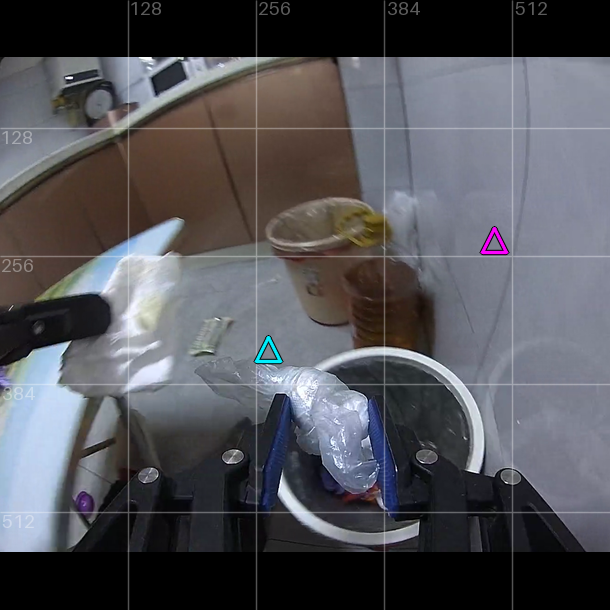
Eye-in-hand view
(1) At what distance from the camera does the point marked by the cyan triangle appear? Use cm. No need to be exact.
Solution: 78
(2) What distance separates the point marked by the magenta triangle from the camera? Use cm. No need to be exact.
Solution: 21
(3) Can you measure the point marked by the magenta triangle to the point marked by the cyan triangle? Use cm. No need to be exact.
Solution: 66
